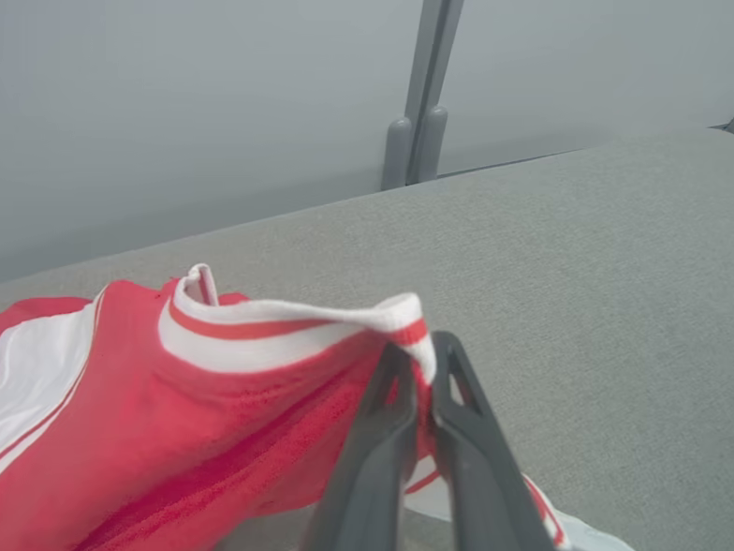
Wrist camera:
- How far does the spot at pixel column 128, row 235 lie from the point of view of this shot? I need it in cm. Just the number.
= 70.6
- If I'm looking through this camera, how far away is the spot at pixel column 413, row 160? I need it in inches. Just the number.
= 32.4
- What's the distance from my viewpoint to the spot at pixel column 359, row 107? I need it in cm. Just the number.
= 67.2
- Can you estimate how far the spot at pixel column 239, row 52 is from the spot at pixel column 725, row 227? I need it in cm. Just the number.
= 59.0
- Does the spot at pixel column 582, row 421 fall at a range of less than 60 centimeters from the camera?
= Yep
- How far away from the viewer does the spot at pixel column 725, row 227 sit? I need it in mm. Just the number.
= 482
